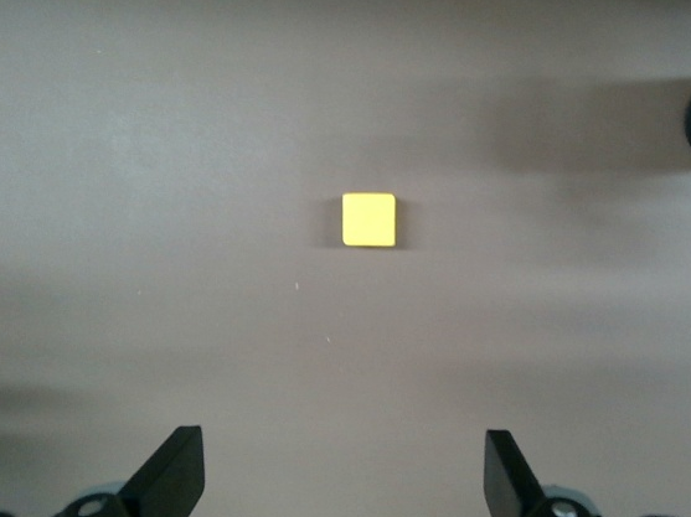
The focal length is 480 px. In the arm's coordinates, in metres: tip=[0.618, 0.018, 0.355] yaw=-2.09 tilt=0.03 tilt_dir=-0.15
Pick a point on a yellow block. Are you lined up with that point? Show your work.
Yellow block: pixel (367, 212)
Where the gripper would land: (371, 294)
Gap right in the picture ≈ 0.000 m
Gap up in the picture ≈ 0.087 m
Picture right, in the arm's axes = (cos(yaw), sin(yaw)) = (cos(-2.09), sin(-2.09)) = (-0.496, -0.868)
Picture up, in the arm's axes = (-sin(yaw), cos(yaw)) = (0.868, -0.496)
Move = gap right · picture right + gap up · picture up = 0.000 · (-0.496, -0.868) + 0.087 · (0.868, -0.496) = (0.076, -0.043) m
Goal = tip + move = (0.618, 0.018) + (0.076, -0.043) = (0.694, -0.025) m
Distance to move = √(0.076² + (-0.043)²) = 0.087 m
Lined up (within 0.02 m)? 0.087 ≥ 0.02, so no
